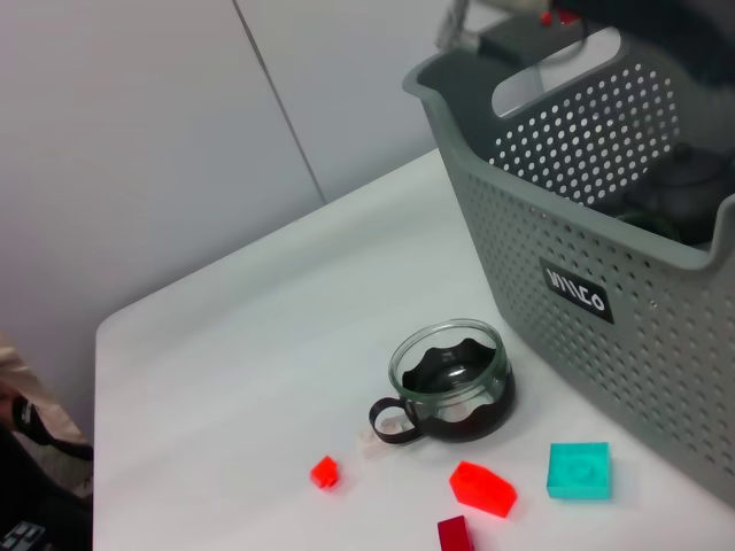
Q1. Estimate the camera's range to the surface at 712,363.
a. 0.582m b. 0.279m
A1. b

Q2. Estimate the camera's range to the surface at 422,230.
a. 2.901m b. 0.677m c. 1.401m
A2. b

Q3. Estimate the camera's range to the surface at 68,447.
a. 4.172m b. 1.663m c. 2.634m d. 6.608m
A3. b

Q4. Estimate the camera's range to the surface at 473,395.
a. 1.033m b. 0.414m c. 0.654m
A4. b

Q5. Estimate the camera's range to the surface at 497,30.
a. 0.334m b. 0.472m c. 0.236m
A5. b

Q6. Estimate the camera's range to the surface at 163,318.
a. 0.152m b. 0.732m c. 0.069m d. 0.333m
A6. b

